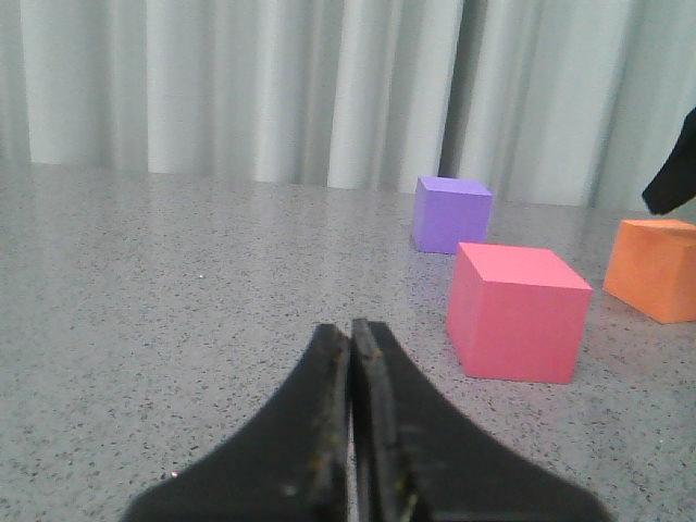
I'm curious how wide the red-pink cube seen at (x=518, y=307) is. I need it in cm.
8.1 centimetres
